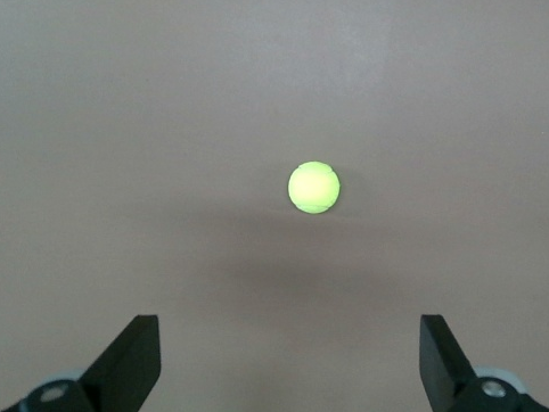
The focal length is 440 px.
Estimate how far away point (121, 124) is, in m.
0.597
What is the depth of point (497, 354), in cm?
61.5
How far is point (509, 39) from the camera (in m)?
0.576
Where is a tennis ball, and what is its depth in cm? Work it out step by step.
Location: (313, 187)
Edges: (288, 187), (339, 187)
Span in pixels = 339 − 288 = 51 px
Real span ≈ 6.5 cm
Distance = focal length × real span / span in pixels = 440 × 6.5 / 51 = 56.1 cm
